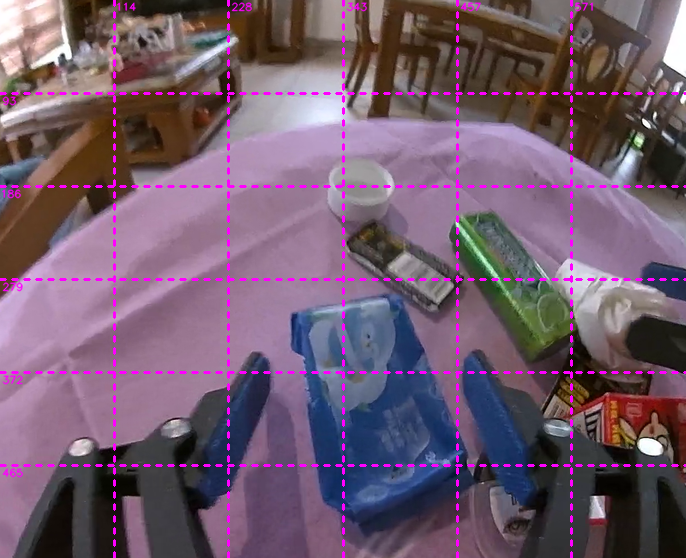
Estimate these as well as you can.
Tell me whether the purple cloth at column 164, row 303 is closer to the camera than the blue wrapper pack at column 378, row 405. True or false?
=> False.
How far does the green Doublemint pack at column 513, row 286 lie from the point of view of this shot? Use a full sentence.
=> The green Doublemint pack at column 513, row 286 sits 16 cm from the camera.
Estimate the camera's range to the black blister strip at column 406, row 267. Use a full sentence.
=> The camera depth at the black blister strip at column 406, row 267 is 18 cm.
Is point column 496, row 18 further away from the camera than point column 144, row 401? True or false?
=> True.
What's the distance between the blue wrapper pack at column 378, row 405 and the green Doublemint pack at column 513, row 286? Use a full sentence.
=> The distance separating the blue wrapper pack at column 378, row 405 and the green Doublemint pack at column 513, row 286 is roughly 9 cm.
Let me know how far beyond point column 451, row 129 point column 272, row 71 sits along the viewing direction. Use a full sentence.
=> From the camera, point column 272, row 71 is more distant than point column 451, row 129 by 207 cm.
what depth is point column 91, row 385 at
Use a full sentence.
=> The distance between the lens and point column 91, row 385 is 13 cm.
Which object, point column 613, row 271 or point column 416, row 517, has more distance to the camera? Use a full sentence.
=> Comparing point column 613, row 271 with point column 416, row 517, the object at greater depth is point column 613, row 271.
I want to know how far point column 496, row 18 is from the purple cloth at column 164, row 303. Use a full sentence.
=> The actual distance between point column 496, row 18 and the purple cloth at column 164, row 303 is close to 188 cm.
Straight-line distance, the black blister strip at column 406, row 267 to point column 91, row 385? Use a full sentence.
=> The straight-line distance between the black blister strip at column 406, row 267 and point column 91, row 385 is 17 cm.
